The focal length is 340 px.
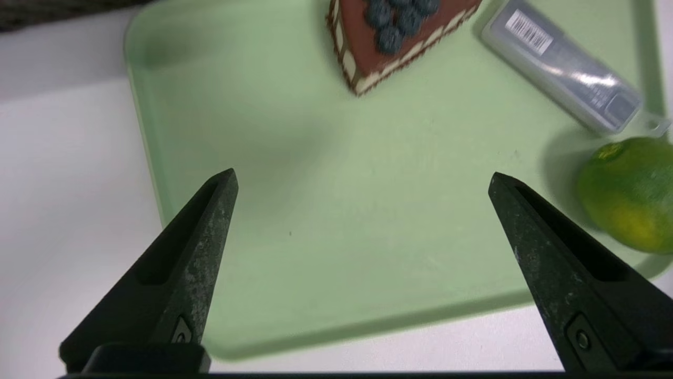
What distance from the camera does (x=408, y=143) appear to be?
25.7 cm

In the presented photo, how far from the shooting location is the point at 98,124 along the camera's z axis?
9.95 inches

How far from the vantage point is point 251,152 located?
255 mm

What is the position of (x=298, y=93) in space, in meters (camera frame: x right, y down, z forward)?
(-0.028, -0.073, 0.253)

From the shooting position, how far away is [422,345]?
10.57 inches

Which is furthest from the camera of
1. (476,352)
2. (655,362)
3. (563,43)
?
(476,352)

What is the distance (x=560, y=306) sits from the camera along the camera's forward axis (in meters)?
0.085

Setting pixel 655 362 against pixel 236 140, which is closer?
pixel 655 362

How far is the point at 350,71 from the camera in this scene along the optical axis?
0.232 m

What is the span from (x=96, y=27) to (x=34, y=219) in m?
0.152

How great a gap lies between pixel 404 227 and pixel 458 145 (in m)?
0.074

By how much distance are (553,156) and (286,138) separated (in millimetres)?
205

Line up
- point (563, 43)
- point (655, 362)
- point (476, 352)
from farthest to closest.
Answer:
point (476, 352), point (563, 43), point (655, 362)

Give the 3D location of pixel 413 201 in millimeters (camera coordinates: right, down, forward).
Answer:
(59, 7, 260)

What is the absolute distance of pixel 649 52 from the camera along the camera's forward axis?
253mm

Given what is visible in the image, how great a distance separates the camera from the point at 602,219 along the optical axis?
0.229 meters

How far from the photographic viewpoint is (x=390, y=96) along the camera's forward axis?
0.835 feet

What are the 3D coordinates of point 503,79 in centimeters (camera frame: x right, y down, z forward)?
(12.7, -8.5, 25.5)

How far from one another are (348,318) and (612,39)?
0.294 m

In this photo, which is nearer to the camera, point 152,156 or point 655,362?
point 655,362

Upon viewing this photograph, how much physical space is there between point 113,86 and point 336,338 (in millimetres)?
256

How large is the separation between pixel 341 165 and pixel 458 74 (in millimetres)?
112
